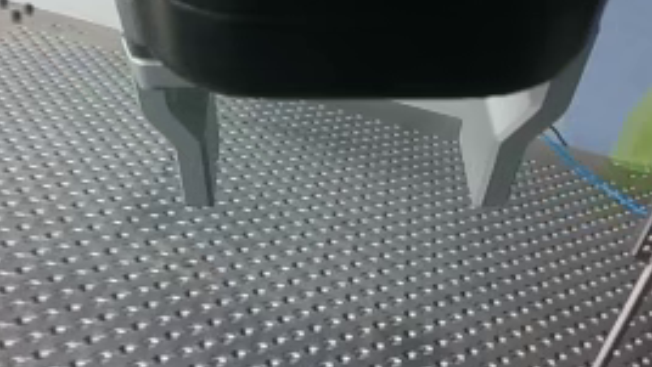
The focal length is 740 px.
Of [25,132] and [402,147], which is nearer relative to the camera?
[25,132]

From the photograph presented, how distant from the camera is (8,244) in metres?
0.459

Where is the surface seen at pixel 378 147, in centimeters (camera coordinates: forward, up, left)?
(70.8, 3.5, -5.0)

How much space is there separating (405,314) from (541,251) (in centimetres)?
16.8

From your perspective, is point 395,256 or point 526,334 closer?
point 526,334

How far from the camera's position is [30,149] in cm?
55.8

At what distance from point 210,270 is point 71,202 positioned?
11.5 cm

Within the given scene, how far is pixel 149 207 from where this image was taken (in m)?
0.529

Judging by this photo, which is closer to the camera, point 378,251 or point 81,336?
point 81,336

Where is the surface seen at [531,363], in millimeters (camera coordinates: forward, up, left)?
(483, -114, -130)

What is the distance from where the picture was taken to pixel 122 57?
752mm

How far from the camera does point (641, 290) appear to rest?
1.391 feet

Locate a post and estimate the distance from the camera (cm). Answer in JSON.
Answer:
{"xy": [624, 324], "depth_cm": 43.6}

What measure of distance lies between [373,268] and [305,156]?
0.158m

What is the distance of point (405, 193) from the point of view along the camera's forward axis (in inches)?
25.18

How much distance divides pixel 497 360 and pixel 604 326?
0.341ft

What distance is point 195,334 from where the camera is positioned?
0.431 meters

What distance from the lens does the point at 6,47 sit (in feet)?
2.321
